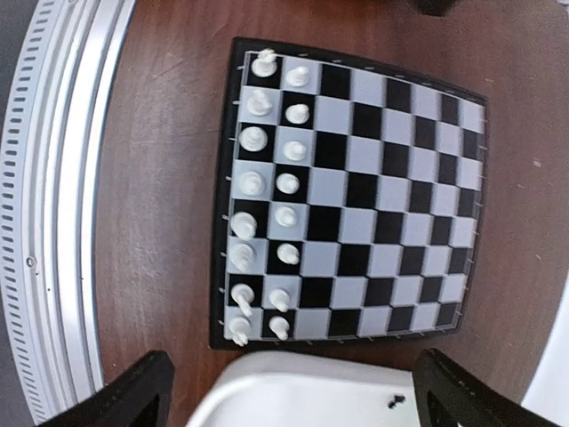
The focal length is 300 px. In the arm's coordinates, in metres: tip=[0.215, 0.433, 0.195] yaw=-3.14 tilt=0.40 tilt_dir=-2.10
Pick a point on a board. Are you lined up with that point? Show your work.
Board: at (386, 204)
Spot straight below the gripper: (252, 263)
Gap right in the picture ≈ 0.122 m
Gap up in the picture ≈ 0.047 m
Picture right, in the arm's axes = (cos(yaw), sin(yaw)) = (cos(-3.14), sin(-3.14)) = (-1.000, -0.002)
Picture up, in the arm's axes = (-sin(yaw), cos(yaw)) = (0.002, -1.000)
Move = gap right × picture right + gap up × picture up = 0.122 × (-1.000, -0.002) + 0.047 × (0.002, -1.000) = (-0.122, -0.047) m
New position = tip + move = (0.215, 0.433) + (-0.122, -0.047) = (0.093, 0.386) m
Distance to move = √((-0.122)² + (-0.047)²) = 0.131 m
Lined up (within 0.02 m)? 0.131 ≥ 0.02, so no
